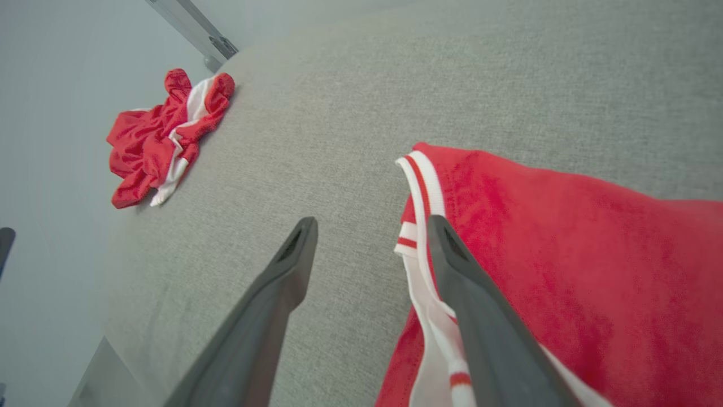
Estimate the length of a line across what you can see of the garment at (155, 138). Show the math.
Actual size ≈ 20.2 cm
Opposite edges: (113, 203), (191, 85)
Size in the image = √((191 − 113)² + (203 − 85)²) = 141 px
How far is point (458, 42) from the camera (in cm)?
23.3
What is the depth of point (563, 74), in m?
0.176
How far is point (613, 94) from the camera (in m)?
0.157
